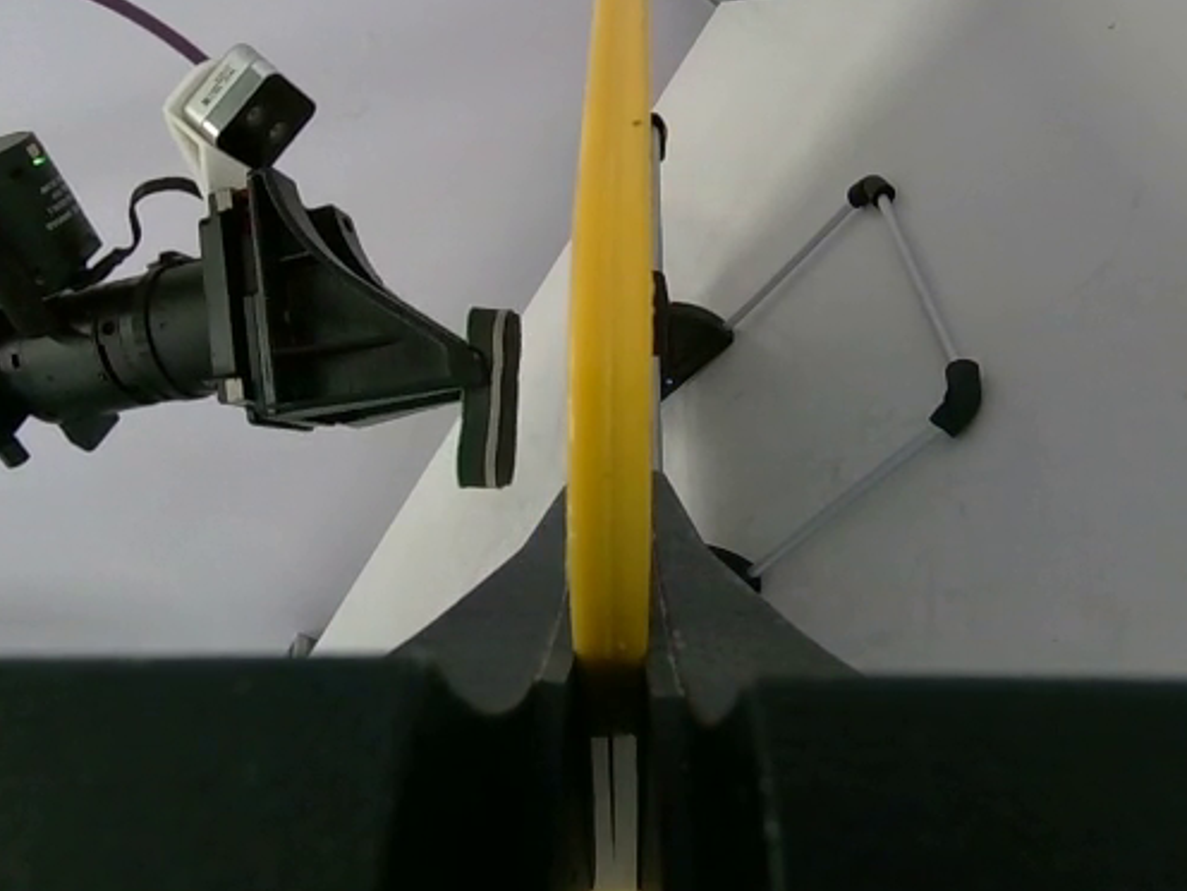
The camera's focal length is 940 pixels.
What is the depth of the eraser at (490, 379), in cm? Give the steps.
Real size ≈ 7.0 cm
Opposite edges: (484, 486), (495, 309)
Apparent size = √((495 − 484)² + (486 − 309)²) = 177 px
Distance from the camera = focal length × real size ÷ apparent size = 940 × 7.0 ÷ 177 = 37.2 cm
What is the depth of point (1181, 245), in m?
0.261
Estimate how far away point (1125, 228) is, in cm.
28.1
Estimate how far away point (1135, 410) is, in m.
0.249
